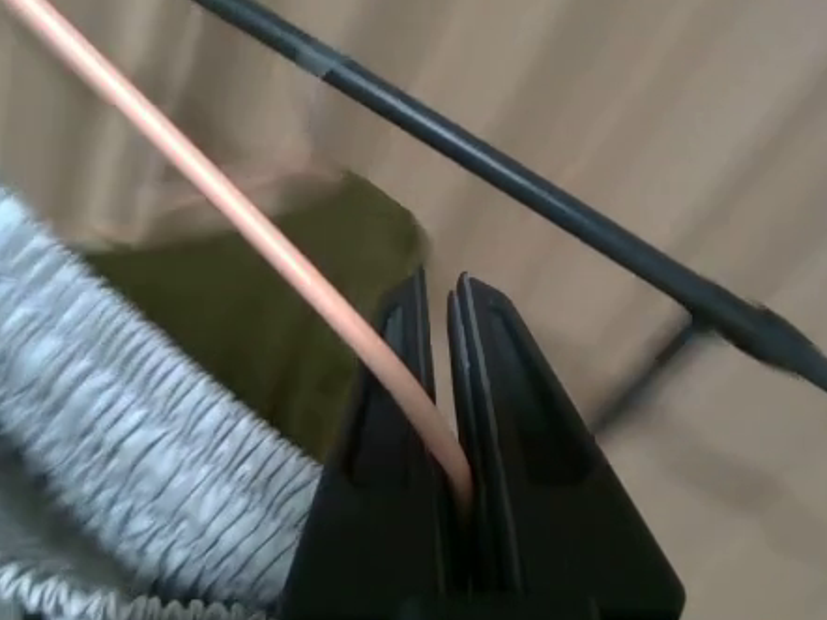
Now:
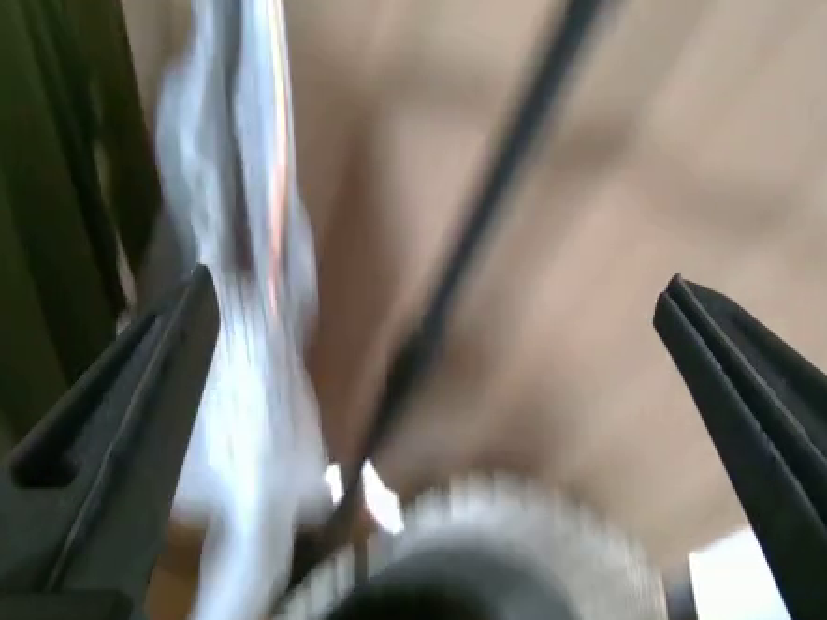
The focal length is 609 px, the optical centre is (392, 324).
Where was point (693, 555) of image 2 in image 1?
out of view
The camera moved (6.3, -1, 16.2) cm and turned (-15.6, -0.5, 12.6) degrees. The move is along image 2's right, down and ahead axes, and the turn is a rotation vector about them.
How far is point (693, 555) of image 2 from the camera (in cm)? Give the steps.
Match in image 1: out of view, so can't triangulate
Estimated depth ≈ 120.8 cm
